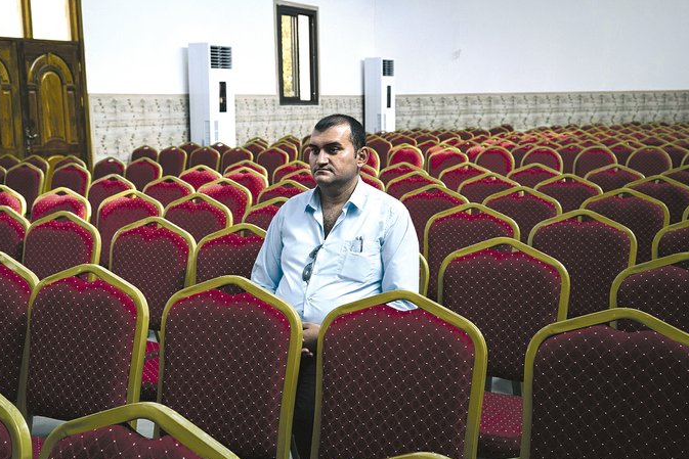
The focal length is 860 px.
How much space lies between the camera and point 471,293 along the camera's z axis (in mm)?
3297

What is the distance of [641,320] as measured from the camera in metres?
2.19

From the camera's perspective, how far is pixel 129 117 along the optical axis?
13805mm

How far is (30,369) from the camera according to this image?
285 centimetres

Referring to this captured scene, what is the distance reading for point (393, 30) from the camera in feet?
66.1

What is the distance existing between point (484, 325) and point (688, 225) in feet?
3.90

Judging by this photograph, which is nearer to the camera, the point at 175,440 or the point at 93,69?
the point at 175,440

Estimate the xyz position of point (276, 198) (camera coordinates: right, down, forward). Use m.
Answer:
(-0.37, -0.17, 4.68)

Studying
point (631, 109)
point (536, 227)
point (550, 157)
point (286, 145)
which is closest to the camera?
point (536, 227)

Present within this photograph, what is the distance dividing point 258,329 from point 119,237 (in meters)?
1.68

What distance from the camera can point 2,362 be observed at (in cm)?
293

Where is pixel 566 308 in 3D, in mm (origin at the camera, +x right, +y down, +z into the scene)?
(789, 280, 3085)

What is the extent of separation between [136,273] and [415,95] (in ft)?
56.7

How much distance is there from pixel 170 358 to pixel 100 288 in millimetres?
346

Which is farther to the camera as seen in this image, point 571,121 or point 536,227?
point 571,121

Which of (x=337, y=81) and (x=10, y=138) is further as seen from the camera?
(x=337, y=81)

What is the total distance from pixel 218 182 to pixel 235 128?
10.2 m

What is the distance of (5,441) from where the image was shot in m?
1.65

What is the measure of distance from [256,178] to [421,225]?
201 centimetres

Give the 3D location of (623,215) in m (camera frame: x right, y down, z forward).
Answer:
(1.49, -0.08, 4.64)

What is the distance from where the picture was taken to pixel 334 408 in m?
2.44

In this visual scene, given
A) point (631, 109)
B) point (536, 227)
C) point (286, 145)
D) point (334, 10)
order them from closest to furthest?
point (536, 227) → point (286, 145) → point (334, 10) → point (631, 109)

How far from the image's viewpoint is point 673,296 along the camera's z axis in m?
2.87
